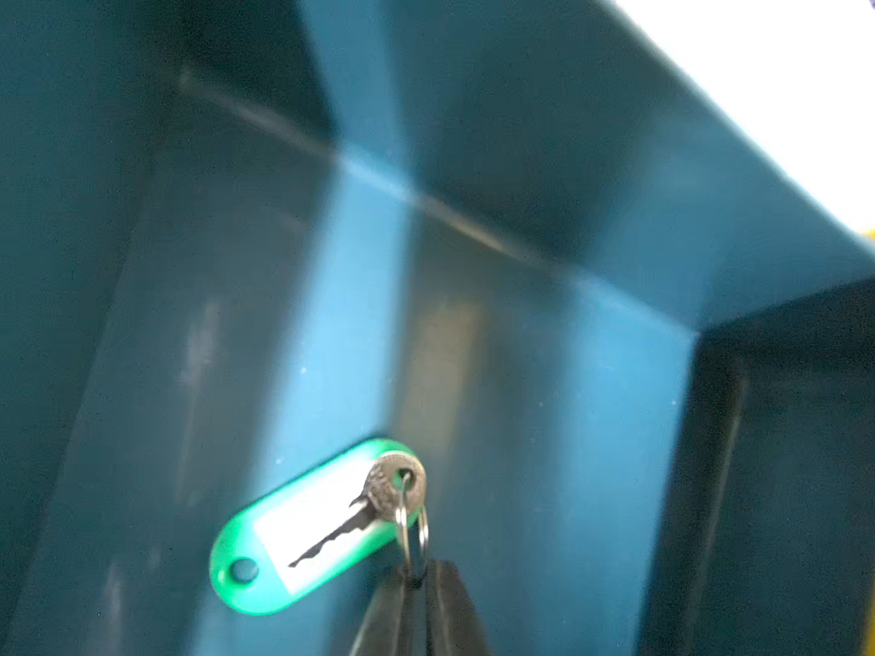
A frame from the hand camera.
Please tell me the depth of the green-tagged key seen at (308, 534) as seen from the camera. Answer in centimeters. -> Close to 8.9cm.
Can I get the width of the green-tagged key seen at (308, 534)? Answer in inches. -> Looks like 0.9in.
